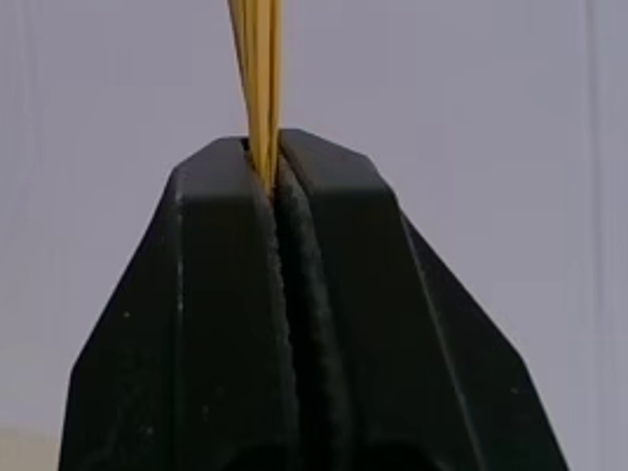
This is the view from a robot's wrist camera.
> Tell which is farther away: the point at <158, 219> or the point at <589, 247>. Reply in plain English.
Comparing the point at <158, 219> with the point at <589, 247>, the object at greater depth is the point at <589, 247>.
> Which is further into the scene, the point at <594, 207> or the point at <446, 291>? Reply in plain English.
Of the point at <594, 207> and the point at <446, 291>, the one sitting further away is the point at <594, 207>.
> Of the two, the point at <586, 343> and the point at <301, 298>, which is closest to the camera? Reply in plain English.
Of the point at <586, 343> and the point at <301, 298>, the camera is closer to the point at <301, 298>.
